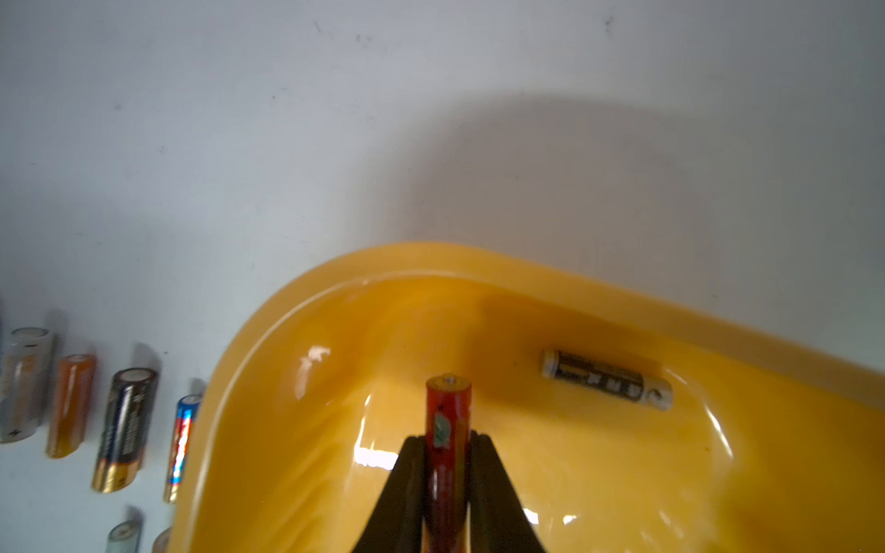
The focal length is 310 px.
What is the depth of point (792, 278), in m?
0.103
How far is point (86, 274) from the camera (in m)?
0.137
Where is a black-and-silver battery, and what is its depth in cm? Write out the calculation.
Position in the image: (606, 377)
Edges: (543, 361), (672, 398)
Apparent span = sqrt((672 - 543)^2 + (398 - 361)^2) = 134 px
Physical span: about 4.3 cm
Depth = focal length * physical span / apparent span = 310 * 4.3 / 134 = 9.9 cm
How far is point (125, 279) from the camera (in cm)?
13.5
